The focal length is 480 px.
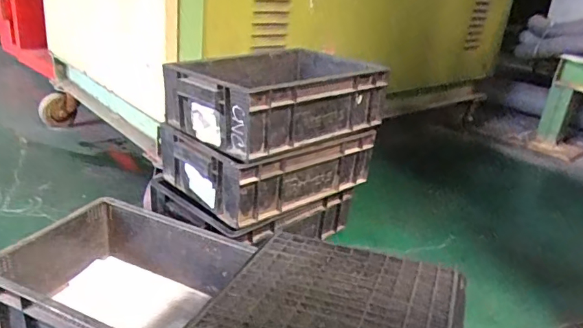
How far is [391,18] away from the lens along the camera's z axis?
1.27 meters

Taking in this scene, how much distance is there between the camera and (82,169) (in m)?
1.17

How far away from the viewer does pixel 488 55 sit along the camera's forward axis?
1691 millimetres

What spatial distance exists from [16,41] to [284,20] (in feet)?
4.44

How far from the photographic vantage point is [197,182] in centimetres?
83.0

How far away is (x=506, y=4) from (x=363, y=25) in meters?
0.75

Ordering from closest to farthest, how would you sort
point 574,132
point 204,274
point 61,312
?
point 61,312, point 204,274, point 574,132

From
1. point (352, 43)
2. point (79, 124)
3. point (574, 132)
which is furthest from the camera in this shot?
point (574, 132)

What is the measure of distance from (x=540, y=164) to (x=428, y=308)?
1.34 meters

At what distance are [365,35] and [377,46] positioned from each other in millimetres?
74

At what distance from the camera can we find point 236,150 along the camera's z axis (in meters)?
0.75

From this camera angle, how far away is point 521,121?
72.86 inches

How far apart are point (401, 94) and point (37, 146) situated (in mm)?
1024

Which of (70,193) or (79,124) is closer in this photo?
(70,193)

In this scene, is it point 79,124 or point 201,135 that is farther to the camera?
point 79,124

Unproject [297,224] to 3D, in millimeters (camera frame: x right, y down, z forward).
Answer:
(10, 114, 901)

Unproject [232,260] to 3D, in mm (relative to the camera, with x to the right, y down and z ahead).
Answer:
(-92, 150, 745)

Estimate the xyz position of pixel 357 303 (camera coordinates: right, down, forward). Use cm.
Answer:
(6.5, 13.6, 46.8)

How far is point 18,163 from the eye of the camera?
1134 millimetres

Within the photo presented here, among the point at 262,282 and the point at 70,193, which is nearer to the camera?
the point at 262,282

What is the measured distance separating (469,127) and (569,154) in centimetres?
33.6

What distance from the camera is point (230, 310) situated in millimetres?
455

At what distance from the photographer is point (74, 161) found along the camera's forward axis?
120.3 cm
